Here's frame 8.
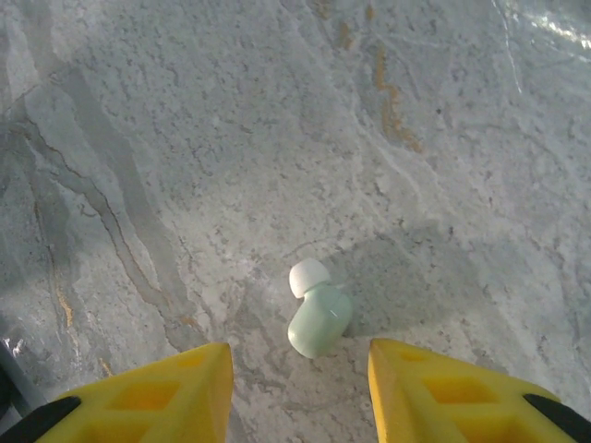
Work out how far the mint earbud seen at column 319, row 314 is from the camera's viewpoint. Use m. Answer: 0.103 m
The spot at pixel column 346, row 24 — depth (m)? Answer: 0.111 m
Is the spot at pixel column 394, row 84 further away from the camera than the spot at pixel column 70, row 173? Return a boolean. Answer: false
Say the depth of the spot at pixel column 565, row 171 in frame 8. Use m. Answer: 0.093 m
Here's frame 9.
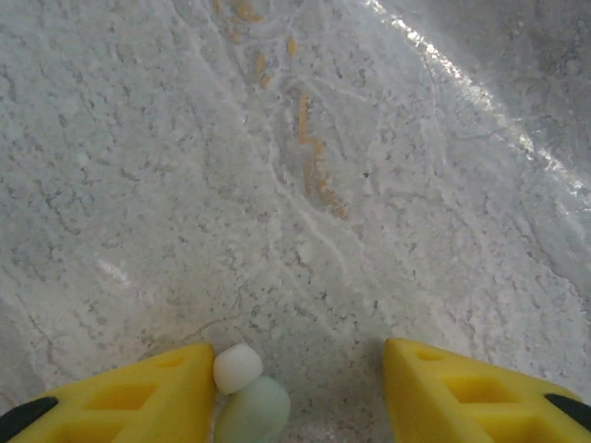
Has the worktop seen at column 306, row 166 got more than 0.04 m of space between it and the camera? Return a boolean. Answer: true
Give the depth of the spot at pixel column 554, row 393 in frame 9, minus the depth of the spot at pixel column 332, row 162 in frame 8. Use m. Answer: -0.049 m
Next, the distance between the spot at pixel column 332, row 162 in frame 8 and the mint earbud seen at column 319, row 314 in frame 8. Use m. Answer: 0.046 m
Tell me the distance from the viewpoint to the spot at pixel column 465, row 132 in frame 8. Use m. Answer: 0.101 m
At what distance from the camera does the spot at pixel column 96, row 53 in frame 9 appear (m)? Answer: 0.089 m
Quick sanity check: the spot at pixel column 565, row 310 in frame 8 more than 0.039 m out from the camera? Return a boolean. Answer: true
